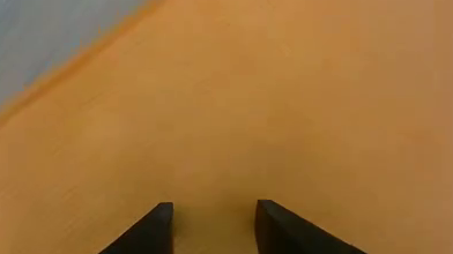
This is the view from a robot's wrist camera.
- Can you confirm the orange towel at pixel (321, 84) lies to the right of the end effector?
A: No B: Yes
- B
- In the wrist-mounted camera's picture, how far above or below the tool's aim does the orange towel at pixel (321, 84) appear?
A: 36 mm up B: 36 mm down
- A
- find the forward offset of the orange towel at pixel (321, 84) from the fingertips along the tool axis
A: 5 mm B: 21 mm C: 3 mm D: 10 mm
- B
